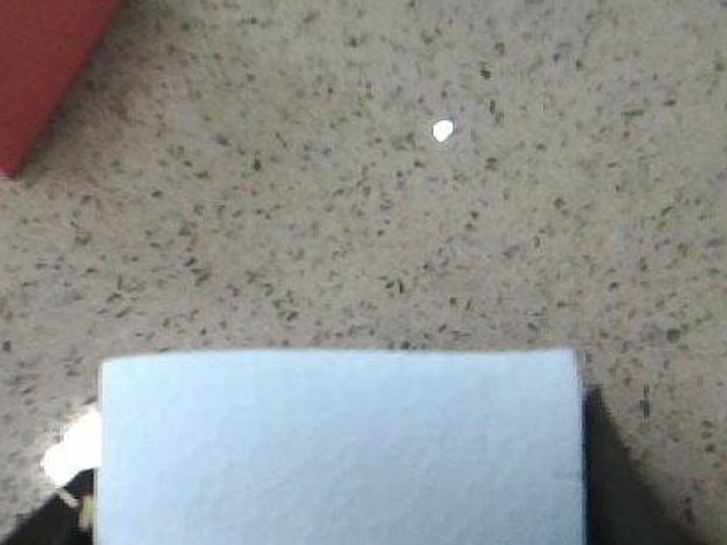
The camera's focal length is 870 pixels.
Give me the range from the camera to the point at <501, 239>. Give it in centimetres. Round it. Somewhere near 19 cm.
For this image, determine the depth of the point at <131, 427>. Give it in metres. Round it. 0.10 m, roughly.
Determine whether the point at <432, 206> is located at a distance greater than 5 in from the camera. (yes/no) yes
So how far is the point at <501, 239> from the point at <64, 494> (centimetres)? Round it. Around 12 cm.
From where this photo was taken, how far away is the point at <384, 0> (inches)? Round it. I'd say 9 in.
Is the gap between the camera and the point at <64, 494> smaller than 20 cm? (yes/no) yes
